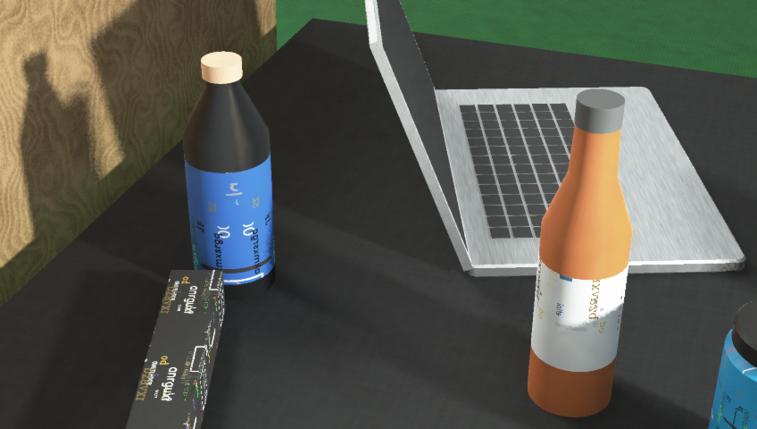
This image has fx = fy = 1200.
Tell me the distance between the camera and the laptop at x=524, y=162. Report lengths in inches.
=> approx. 45.1 inches
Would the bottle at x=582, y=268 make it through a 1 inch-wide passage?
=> no
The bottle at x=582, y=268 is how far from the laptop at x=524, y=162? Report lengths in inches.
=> approx. 14.6 inches
